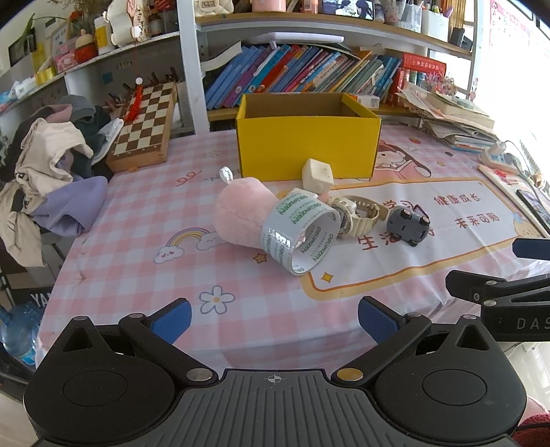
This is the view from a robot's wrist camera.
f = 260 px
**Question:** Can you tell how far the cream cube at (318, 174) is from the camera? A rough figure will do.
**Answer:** 0.39 m

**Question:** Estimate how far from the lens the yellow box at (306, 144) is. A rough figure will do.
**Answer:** 0.40 m

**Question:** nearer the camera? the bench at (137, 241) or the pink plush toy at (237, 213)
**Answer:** the pink plush toy

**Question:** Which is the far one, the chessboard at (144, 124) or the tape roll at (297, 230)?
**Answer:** the chessboard

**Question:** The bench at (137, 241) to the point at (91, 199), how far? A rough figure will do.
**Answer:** 0.15 m

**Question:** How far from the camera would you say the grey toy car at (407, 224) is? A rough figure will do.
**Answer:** 0.30 m

